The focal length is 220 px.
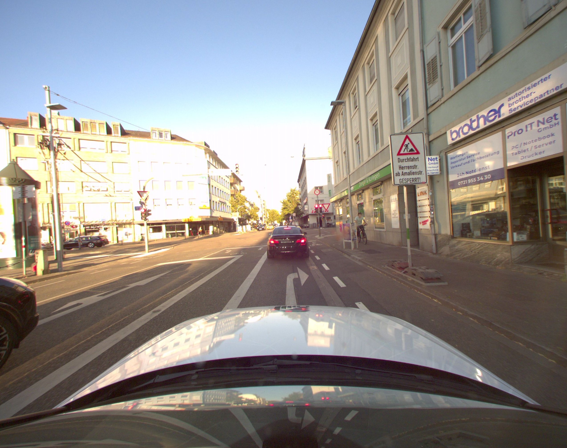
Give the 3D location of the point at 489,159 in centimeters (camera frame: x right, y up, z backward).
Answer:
(516, 158, -526)

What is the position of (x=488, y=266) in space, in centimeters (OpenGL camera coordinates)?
(508, -103, -522)

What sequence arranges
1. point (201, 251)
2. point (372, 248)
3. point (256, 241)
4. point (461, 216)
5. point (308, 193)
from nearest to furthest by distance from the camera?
point (461, 216) → point (372, 248) → point (201, 251) → point (256, 241) → point (308, 193)

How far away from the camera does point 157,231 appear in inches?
1580

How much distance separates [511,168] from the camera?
4.89m

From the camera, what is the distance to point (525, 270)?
4.53 meters

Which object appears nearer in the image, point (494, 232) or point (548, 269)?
point (548, 269)

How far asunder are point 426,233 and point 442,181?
1958mm

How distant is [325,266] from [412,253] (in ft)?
10.7

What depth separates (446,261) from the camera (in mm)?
6140

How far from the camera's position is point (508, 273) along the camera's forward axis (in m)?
4.47

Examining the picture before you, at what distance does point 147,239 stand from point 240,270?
35.0 metres

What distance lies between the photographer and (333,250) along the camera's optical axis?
35.8 ft

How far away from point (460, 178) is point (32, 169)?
156 ft

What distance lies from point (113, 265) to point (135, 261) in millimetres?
939

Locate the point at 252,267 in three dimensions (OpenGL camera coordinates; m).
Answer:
(-1.12, -1.56, -7.93)

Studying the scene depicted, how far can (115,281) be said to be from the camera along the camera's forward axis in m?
6.86

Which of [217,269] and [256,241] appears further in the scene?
[256,241]

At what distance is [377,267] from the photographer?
20.0 ft

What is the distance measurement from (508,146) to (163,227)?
1601 inches

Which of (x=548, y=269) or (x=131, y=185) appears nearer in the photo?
(x=548, y=269)

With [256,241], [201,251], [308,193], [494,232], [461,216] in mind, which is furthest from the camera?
[308,193]

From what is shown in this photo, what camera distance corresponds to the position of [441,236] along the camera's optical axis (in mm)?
7021
